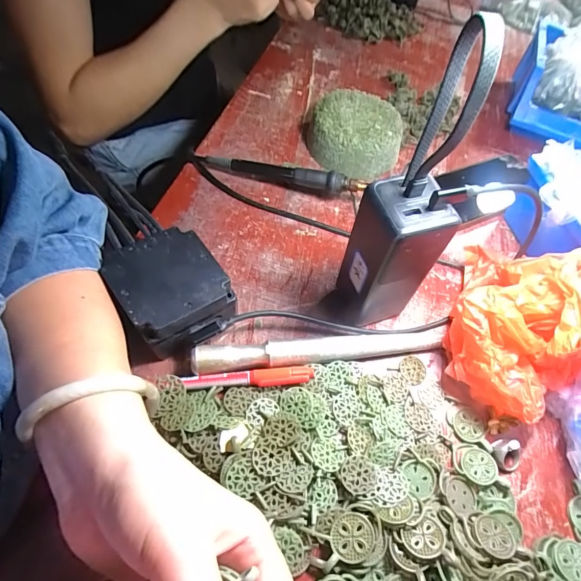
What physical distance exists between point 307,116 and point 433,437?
41.4cm

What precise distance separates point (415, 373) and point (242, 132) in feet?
1.131

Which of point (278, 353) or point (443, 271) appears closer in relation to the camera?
point (278, 353)

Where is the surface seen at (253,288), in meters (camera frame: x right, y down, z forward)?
(-0.032, 0.000, 0.356)

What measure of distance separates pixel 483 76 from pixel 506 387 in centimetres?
20.9

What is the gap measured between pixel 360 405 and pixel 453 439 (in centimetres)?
8.3

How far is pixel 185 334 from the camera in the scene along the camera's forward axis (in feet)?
0.977

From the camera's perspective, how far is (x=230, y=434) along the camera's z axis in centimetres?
26.5

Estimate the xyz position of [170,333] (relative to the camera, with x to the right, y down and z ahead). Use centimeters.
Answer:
(-8.6, 3.4, 28.7)

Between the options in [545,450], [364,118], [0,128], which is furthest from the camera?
[364,118]

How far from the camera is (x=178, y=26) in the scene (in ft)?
1.445

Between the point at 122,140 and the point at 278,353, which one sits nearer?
the point at 278,353

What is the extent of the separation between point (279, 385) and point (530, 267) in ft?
0.783

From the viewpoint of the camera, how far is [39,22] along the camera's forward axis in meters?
0.435

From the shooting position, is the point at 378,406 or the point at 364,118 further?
the point at 364,118

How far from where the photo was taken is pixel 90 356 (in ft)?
0.759

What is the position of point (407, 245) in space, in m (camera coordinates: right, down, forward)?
(0.077, -0.028, 0.239)

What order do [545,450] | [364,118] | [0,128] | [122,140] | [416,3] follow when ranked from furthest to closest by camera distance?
[416,3]
[122,140]
[364,118]
[545,450]
[0,128]

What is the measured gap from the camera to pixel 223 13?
452mm

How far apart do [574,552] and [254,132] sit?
20.10 inches

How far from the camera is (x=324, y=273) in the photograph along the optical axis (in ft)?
1.214

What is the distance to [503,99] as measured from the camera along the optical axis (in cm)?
60.7

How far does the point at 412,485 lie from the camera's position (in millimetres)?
262
